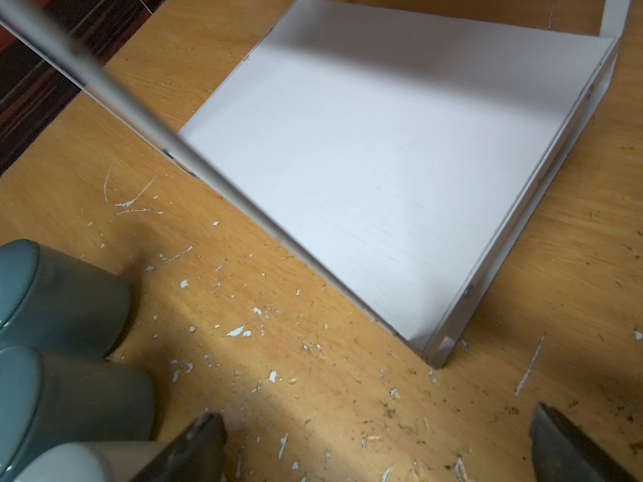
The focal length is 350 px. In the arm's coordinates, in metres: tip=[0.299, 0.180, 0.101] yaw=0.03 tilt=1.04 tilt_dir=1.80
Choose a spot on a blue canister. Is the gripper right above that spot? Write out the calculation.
Blue canister: at (32, 296)
Going straight down, the gripper lands at: (434, 441)
Gap right in the image ≈ -0.244 m
Gap up in the image ≈ 0.074 m
Image right, in the arm's axes = (cos(yaw), sin(yaw)) = (cos(0.03), sin(0.03)) = (1.000, 0.030)
Image up, in the arm's axes = (-sin(yaw), cos(yaw)) = (-0.030, 1.000)
Move = gap right × image right + gap up × image up = -0.244 × (1.000, 0.030) + 0.074 × (-0.030, 1.000) = (-0.246, 0.067) m
Goal = tip + move = (0.299, 0.180) + (-0.246, 0.067) = (0.053, 0.247) m
Length of the move = √((-0.246)² + 0.067²) = 0.255 m
Lined up (within 0.02 m)? 0.255 ≥ 0.02, so no
